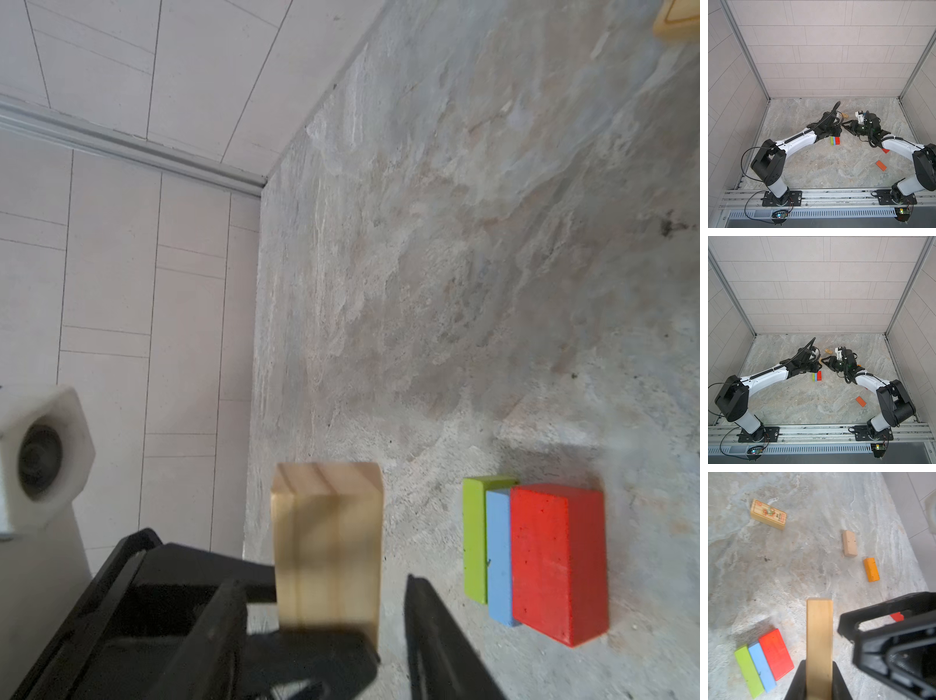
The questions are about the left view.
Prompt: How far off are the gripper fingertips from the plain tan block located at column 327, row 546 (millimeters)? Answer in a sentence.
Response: The separation between the fingertips and the plain tan block located at column 327, row 546 measures 13mm.

